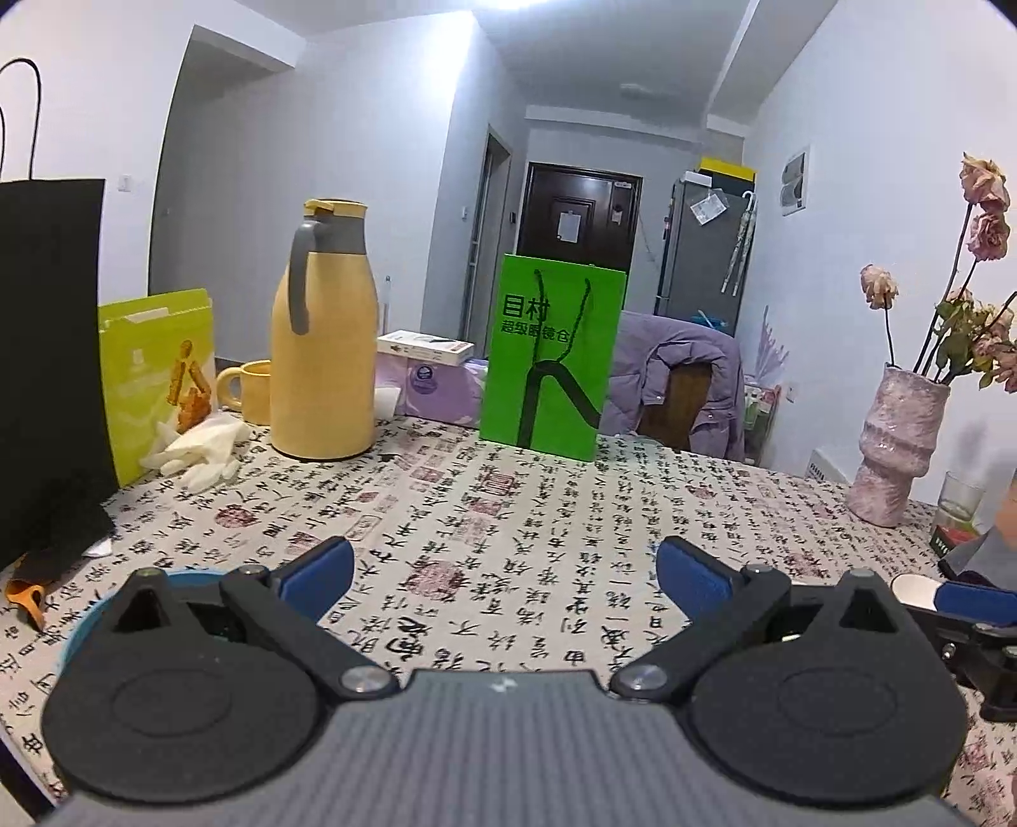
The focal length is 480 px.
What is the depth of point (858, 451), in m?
1.200
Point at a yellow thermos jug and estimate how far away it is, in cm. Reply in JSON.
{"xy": [326, 299], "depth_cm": 50.6}
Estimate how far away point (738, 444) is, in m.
1.300
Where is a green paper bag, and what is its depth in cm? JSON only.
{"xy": [556, 311], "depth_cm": 64.5}
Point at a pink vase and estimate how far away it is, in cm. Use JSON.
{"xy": [906, 415], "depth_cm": 52.2}
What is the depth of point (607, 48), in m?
2.605
